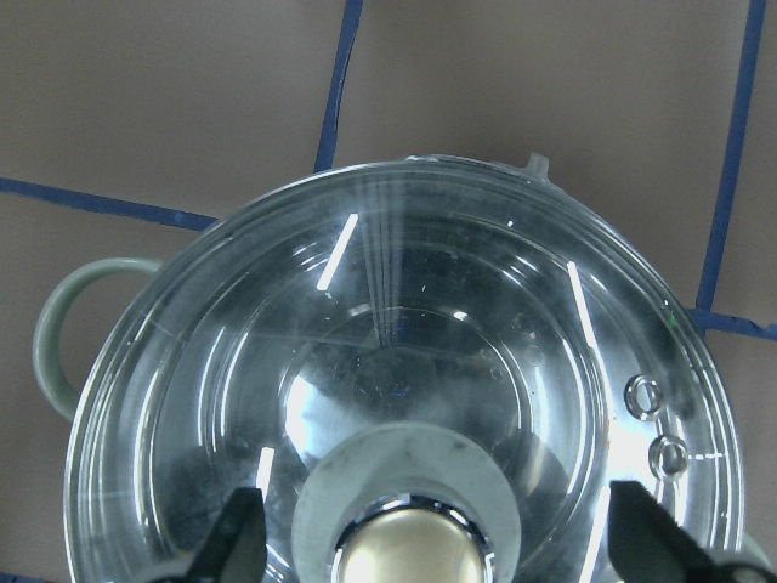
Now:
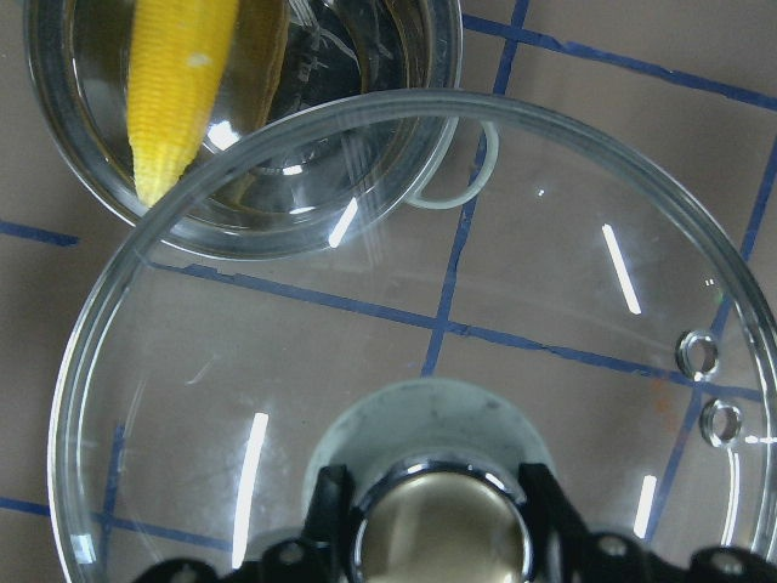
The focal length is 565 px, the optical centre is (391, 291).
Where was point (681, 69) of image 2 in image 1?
out of view
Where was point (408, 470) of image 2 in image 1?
moved
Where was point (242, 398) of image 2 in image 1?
out of view
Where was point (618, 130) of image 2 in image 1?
out of view
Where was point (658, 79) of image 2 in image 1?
out of view
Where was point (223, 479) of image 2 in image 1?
out of view
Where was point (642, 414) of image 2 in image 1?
out of view
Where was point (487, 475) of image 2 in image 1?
moved
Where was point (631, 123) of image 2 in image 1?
out of view
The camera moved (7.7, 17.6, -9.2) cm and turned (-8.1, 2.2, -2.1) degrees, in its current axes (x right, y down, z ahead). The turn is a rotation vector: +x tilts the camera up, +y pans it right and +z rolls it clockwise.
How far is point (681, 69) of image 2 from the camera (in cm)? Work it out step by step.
Match in image 1: out of view, so can't triangulate
Depth ≈ 44.6 cm
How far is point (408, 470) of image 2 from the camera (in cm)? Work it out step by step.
Match in image 1: it moved, so can't triangulate
Depth ≈ 13.3 cm
